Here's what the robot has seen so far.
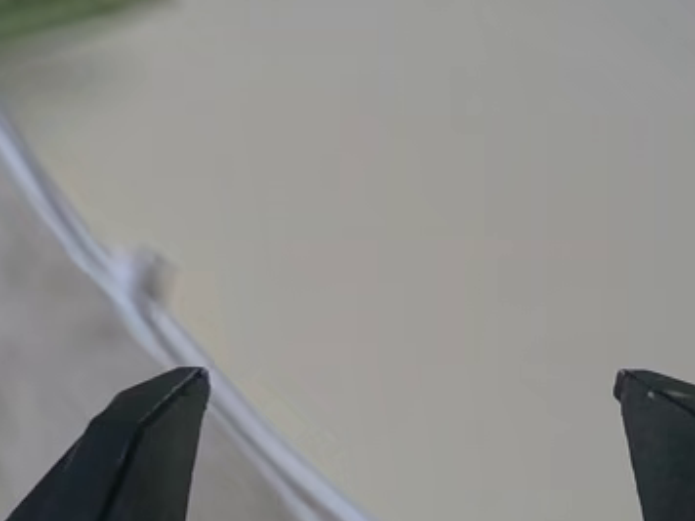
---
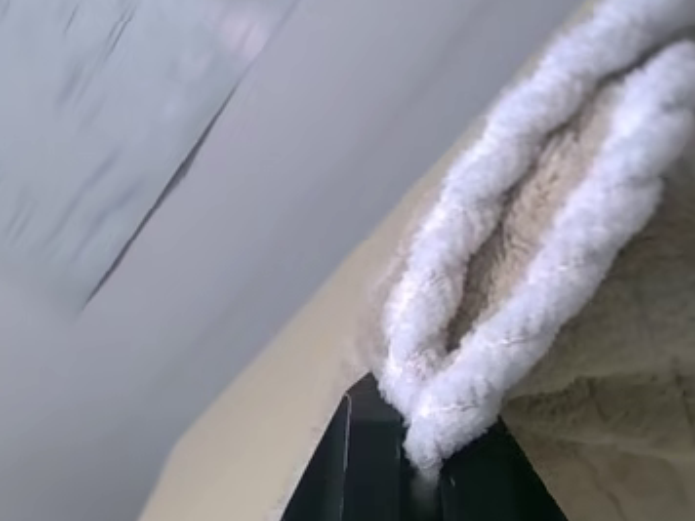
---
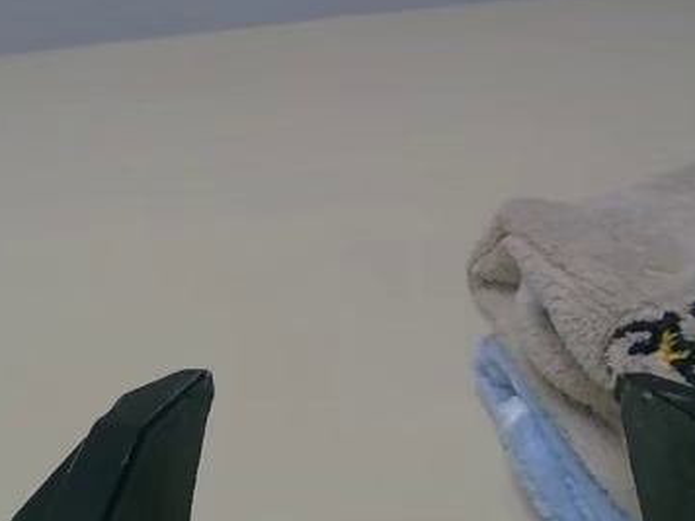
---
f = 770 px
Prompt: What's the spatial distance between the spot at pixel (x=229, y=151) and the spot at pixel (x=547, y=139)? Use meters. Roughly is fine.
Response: 0.21 meters

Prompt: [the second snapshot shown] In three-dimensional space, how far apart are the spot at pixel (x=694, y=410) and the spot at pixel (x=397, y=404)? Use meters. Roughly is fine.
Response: 0.06 meters

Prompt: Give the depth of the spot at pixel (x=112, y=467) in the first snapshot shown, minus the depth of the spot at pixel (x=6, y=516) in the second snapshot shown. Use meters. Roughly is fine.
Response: -1.35 meters

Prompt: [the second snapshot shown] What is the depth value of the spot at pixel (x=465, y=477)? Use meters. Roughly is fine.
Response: 0.09 meters

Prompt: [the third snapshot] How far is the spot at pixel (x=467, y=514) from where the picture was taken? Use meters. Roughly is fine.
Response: 0.22 meters

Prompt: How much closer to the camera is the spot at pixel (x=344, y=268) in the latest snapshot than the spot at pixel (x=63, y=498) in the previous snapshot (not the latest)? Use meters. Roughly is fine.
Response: 1.05 meters

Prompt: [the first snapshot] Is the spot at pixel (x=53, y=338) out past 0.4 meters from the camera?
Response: no

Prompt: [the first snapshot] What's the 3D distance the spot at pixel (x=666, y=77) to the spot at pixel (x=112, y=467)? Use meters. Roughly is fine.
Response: 0.42 meters

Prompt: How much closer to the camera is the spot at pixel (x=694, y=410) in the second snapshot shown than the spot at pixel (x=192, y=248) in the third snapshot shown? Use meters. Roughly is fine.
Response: 0.27 meters

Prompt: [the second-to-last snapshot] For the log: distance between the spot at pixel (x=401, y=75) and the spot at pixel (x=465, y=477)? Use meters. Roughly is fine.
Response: 1.01 meters

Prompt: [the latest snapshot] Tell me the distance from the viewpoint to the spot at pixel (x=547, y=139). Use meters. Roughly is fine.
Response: 0.50 meters

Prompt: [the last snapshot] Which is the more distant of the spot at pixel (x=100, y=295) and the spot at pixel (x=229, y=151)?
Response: the spot at pixel (x=229, y=151)

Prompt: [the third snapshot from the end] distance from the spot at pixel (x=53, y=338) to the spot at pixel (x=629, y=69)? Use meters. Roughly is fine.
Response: 0.34 meters

